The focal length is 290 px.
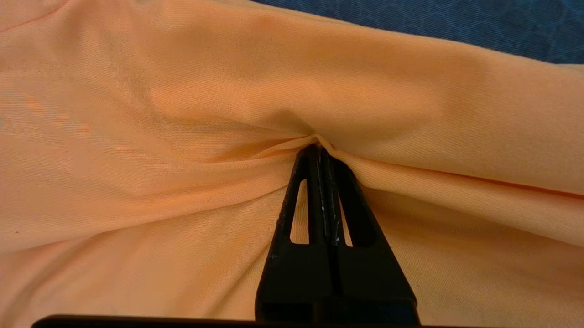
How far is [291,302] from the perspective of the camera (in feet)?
0.219
